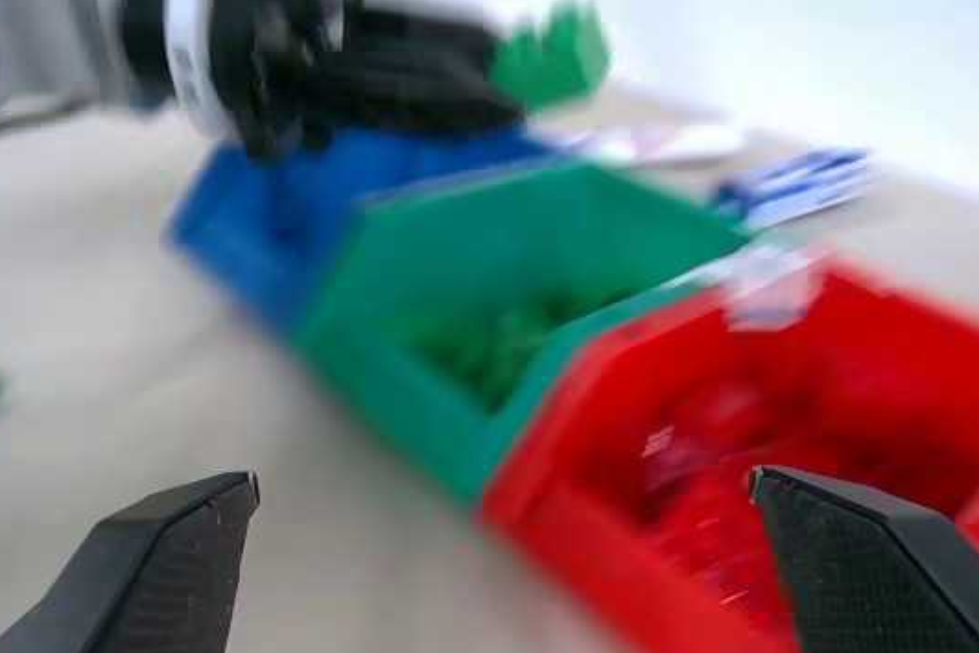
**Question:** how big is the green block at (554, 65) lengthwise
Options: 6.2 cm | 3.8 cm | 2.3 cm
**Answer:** 3.8 cm

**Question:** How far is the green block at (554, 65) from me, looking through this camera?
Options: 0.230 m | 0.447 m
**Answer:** 0.230 m

